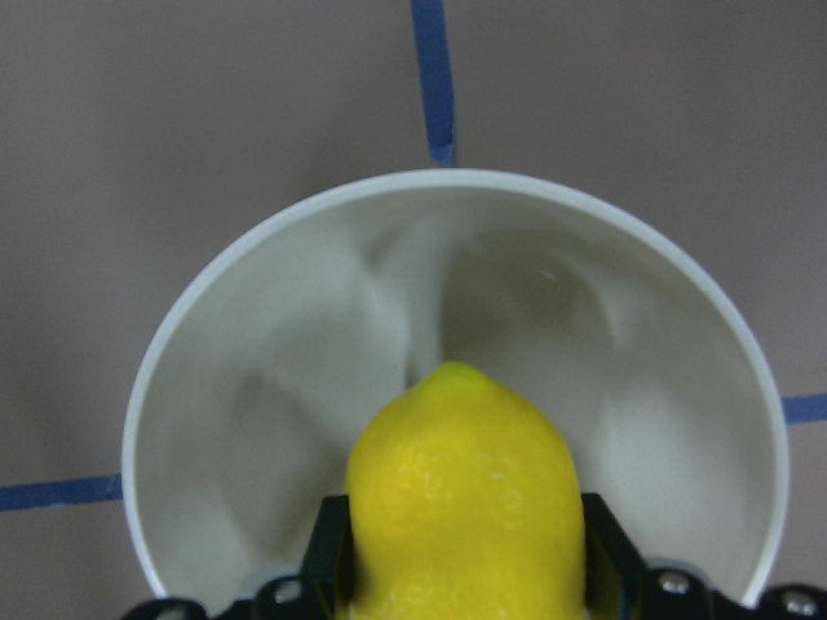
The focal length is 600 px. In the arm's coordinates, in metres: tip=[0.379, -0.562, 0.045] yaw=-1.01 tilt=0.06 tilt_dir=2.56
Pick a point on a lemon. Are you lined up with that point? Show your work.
Lemon: pixel (459, 496)
Where the gripper would land: (460, 526)
Offset right in the picture ≈ 0.000 m
Offset up in the picture ≈ 0.021 m
Picture right, in the arm's axes = (cos(yaw), sin(yaw)) = (cos(-1.01), sin(-1.01)) = (0.532, -0.847)
Picture up, in the arm's axes = (-sin(yaw), cos(yaw)) = (0.847, 0.532)
Move = offset right × picture right + offset up × picture up = 0.000 × (0.532, -0.847) + 0.021 × (0.847, 0.532) = (0.018, 0.011) m
Goal = tip + move = (0.379, -0.562) + (0.018, 0.011) = (0.397, -0.551) m
Length of the move = √(0.018² + 0.011²) = 0.021 m
Lined up (within 0.02 m)? 0.021 ≥ 0.02, so no
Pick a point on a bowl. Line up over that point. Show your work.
Bowl: pixel (270, 375)
Where the gripper would land: (460, 526)
Offset right in the picture ≈ -0.057 m
Offset up in the picture ≈ 0.036 m
Picture right, in the arm's axes = (cos(yaw), sin(yaw)) = (cos(-1.01), sin(-1.01)) = (0.532, -0.847)
Picture up, in the arm's axes = (-sin(yaw), cos(yaw)) = (0.847, 0.532)
Move = offset right × picture right + offset up × picture up = -0.057 × (0.532, -0.847) + 0.036 × (0.847, 0.532) = (0.000, 0.067) m
Goal = tip + move = (0.379, -0.562) + (0.000, 0.067) = (0.379, -0.495) m
Length of the move = √(0.000² + 0.067²) = 0.067 m
Lined up before moving (within 0.02 m)? 0.067 ≥ 0.02, so no
